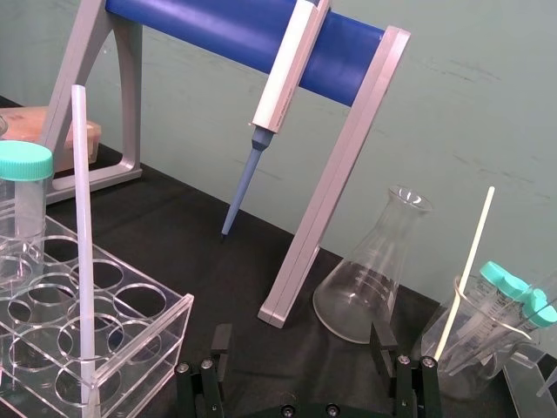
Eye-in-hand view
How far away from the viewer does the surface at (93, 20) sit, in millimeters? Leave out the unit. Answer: 323
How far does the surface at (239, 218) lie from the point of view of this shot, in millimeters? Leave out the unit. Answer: 485
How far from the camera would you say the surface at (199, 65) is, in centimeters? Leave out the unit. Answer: 73.2
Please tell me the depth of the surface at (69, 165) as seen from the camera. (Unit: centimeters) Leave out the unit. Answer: 44.7
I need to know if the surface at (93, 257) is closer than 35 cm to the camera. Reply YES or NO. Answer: YES
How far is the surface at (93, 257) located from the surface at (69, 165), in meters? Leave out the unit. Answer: 0.277
